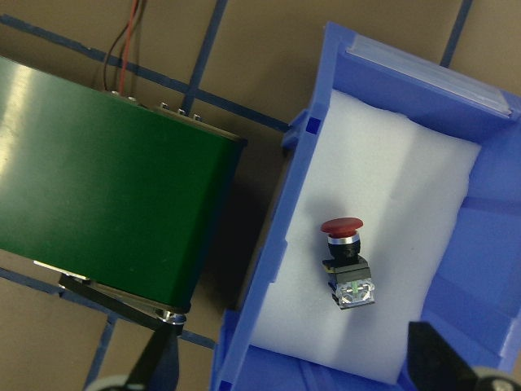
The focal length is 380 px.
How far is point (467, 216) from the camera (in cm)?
36.6
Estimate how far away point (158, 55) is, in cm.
37.9
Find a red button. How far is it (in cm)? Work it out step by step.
Location: (344, 227)
Edges: (321, 229), (361, 226)
Span in the image = sqrt((361 - 321)^2 + (229 - 226)^2) = 40 px
Real span: about 3.6 cm
Depth = focal length * real span / span in the image = 380 * 3.6 / 40 = 34.2 cm
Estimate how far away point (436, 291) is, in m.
0.37
